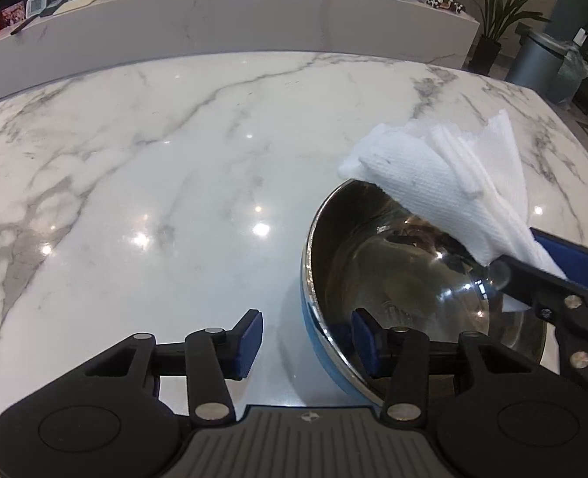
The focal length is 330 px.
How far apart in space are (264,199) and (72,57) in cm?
136.7

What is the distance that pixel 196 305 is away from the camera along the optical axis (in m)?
0.187

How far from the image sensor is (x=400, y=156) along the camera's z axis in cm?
14.1

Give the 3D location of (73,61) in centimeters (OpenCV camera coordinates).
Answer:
(-93.5, -73.8, 98.2)

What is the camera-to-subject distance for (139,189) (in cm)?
23.1

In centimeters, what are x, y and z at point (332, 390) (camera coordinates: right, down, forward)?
(2.0, 8.4, 16.7)

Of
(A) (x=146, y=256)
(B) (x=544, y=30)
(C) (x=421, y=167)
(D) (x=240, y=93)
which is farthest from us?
(B) (x=544, y=30)

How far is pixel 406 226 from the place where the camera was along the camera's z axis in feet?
0.616

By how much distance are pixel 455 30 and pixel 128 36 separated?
1421 millimetres

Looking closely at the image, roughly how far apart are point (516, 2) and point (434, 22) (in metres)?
0.504

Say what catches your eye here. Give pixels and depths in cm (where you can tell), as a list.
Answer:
- paper towel [438,180]: 13.2 cm
- bowl [394,280]
- bare bench [127,167]: 24.3 cm

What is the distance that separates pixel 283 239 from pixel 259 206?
33 millimetres

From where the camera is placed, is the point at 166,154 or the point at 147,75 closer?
the point at 166,154

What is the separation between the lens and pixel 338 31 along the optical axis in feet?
3.776

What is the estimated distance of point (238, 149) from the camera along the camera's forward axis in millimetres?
264

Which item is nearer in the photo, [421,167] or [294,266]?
[421,167]

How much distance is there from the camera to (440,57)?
4.190 ft

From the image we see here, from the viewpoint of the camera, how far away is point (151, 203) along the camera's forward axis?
22.5cm
